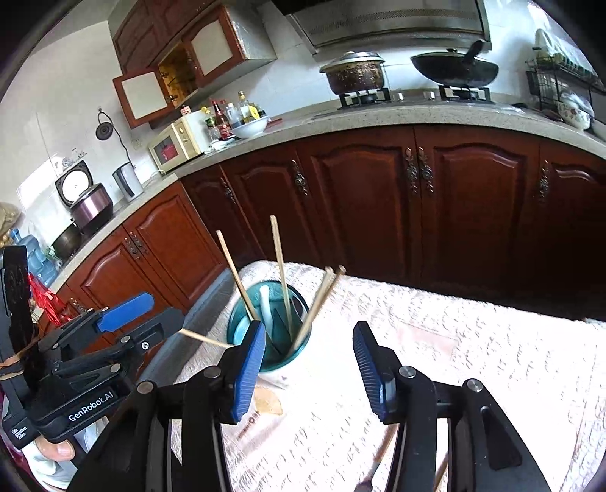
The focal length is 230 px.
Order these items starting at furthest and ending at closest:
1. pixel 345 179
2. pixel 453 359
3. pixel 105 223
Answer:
pixel 105 223
pixel 345 179
pixel 453 359

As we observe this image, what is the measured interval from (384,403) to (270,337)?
0.29 meters

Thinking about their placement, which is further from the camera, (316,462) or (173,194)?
(173,194)

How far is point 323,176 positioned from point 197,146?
91.3cm

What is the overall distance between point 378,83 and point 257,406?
986mm

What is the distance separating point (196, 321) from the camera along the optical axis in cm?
132.2

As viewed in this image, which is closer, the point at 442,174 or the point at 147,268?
the point at 442,174

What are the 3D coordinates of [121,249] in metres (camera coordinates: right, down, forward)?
(-0.905, -0.097, 0.898)

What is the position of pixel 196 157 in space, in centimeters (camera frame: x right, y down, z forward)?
(-66.3, -68.8, 121.7)

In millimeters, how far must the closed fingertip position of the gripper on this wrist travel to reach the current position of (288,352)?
166

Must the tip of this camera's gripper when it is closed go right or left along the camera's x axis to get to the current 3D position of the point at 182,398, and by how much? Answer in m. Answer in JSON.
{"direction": "left", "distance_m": 0.043}

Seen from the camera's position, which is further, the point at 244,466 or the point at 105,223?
the point at 105,223

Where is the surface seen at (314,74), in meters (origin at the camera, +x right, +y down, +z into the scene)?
(0.055, -1.021, 0.915)

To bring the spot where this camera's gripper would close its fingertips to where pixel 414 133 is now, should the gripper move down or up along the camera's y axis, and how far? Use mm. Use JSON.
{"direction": "up", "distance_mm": 411}

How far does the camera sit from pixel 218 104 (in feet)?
3.35

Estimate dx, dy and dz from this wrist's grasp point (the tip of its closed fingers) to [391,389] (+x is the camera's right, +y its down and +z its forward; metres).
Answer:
(0.030, 0.006, -0.058)

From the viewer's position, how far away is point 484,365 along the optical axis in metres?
0.24

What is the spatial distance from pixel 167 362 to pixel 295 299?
127.8 cm

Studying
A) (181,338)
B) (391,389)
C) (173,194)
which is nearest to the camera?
(391,389)

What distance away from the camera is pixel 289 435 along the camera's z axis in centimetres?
27.6

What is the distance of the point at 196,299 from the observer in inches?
52.79

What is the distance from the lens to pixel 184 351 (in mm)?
1187

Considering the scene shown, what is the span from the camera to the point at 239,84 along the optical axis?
1.10 metres

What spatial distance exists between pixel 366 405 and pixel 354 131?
67.9 centimetres

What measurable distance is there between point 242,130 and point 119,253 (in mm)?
825

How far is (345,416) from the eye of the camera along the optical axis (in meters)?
0.28

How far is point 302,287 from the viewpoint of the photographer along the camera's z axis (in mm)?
436
